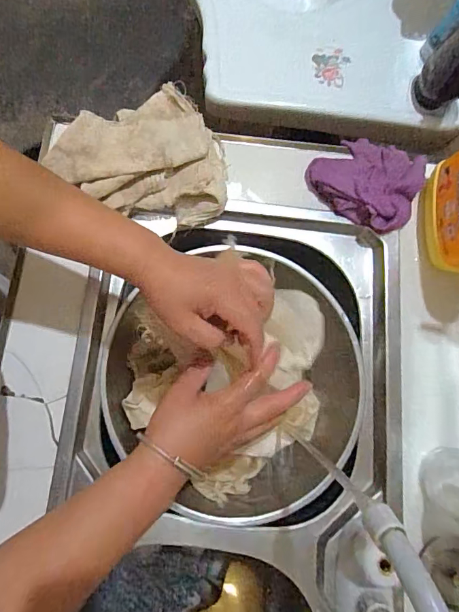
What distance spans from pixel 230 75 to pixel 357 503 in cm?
60.9

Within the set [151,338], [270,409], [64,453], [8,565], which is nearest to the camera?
[8,565]

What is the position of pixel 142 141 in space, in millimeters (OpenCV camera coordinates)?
(-115, -219, 509)

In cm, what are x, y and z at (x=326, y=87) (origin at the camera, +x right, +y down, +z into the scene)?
(14.6, -34.3, 61.5)

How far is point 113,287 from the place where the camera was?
0.549 meters

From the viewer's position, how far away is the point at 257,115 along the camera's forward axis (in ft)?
2.057

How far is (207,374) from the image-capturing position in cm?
42.0

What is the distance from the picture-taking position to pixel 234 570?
2.072 feet

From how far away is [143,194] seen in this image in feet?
1.727

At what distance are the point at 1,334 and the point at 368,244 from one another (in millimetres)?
494

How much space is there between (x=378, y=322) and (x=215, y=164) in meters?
0.303

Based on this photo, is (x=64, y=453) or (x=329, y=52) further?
(x=329, y=52)

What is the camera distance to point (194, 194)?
53.7 centimetres

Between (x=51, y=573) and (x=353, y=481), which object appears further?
(x=353, y=481)

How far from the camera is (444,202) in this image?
0.527 meters

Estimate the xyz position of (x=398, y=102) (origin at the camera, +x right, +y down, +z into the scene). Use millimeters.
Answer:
(251, -314, 615)

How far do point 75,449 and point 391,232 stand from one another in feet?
1.575

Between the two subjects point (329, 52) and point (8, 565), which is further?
point (329, 52)

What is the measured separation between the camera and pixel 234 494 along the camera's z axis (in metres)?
0.584

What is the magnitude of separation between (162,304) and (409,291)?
36.3 centimetres

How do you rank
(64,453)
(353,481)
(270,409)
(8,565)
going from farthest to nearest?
(353,481) → (64,453) → (270,409) → (8,565)

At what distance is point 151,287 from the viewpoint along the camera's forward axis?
1.197 ft

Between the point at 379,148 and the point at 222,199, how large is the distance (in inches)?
9.42
